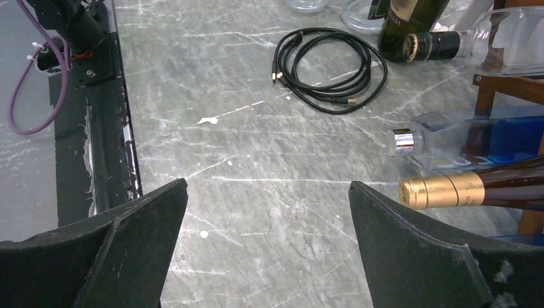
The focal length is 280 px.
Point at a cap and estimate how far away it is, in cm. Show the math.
Pixel: (399, 137)
Edges: (399, 128), (401, 155)
Span in pixels = √((401 − 399)² + (155 − 128)²) = 27 px
Actual span ≈ 3.1 cm
Distance = focal length × actual span / span in pixels = 280 × 3.1 / 27 = 32.1 cm
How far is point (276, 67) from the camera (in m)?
0.472
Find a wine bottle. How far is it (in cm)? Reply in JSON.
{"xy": [412, 14], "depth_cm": 38.2}
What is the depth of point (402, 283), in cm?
8.6
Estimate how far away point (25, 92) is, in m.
0.484
